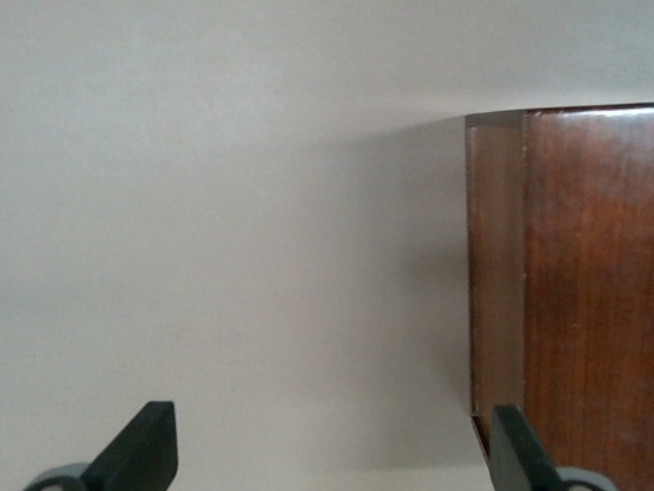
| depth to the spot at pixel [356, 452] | 64.1 centimeters |
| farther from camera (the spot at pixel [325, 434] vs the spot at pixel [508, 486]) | the spot at pixel [325, 434] |
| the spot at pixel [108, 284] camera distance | 61.8 centimeters |
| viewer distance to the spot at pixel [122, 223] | 60.1 centimeters |
